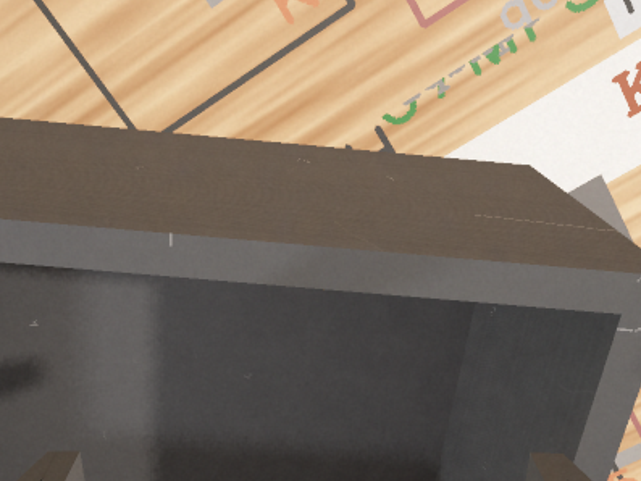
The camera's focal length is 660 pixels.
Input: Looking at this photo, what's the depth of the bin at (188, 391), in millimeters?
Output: 172 mm.
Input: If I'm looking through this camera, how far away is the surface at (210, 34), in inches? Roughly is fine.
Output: 6 in.
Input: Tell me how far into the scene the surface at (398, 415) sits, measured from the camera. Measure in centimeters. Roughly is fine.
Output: 18 cm.
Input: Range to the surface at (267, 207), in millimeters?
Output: 107 mm.
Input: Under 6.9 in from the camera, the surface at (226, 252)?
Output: Yes.
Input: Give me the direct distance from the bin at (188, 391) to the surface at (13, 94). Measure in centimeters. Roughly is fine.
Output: 8 cm.
